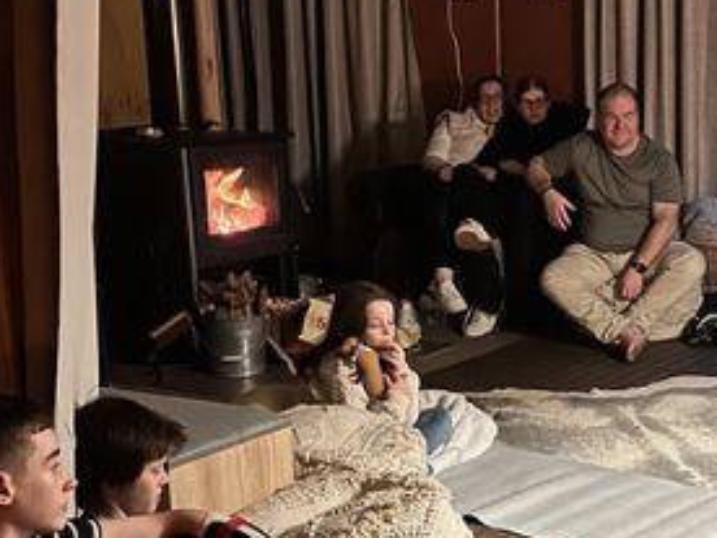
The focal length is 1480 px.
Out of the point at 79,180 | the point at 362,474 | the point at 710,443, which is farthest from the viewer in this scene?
the point at 710,443

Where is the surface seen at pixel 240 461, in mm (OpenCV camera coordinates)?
(-259, 430, 3349)

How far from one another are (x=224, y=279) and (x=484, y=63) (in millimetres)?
2035

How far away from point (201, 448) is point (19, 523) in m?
1.11

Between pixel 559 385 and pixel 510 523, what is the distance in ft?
4.84

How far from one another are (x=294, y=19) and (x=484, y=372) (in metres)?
2.92

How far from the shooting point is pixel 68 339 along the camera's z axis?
244 cm

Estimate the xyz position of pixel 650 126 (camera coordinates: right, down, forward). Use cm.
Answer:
(128, -63, 646)

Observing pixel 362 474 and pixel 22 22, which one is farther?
pixel 362 474

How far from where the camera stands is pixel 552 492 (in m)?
3.85

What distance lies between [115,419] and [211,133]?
3331 millimetres

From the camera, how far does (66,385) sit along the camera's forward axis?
2.46 meters

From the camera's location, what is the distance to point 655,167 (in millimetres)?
5779

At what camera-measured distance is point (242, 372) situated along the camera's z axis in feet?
17.1

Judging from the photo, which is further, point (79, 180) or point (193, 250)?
point (193, 250)

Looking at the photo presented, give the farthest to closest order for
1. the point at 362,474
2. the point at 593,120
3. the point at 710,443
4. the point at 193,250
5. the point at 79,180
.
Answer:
1. the point at 593,120
2. the point at 193,250
3. the point at 710,443
4. the point at 362,474
5. the point at 79,180

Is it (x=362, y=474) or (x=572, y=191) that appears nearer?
(x=362, y=474)

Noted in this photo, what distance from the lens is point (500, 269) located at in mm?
5927

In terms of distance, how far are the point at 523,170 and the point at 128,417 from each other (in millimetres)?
3735

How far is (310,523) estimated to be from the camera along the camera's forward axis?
2.97 metres

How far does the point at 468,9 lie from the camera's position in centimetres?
708

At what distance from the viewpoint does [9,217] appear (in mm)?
2490

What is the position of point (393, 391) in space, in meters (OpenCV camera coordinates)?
(0.09, 0.30, 3.69)
